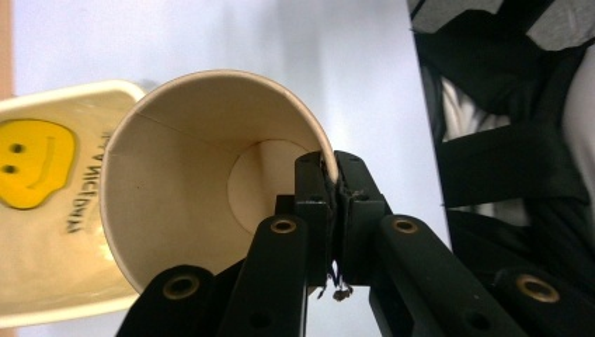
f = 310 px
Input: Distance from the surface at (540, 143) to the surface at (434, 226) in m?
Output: 0.125 meters
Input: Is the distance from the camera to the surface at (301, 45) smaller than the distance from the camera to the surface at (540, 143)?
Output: No
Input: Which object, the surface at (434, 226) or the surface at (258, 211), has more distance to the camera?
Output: The surface at (434, 226)
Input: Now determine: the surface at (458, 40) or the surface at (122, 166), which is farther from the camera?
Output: The surface at (458, 40)
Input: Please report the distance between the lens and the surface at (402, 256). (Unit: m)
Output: 0.063 meters
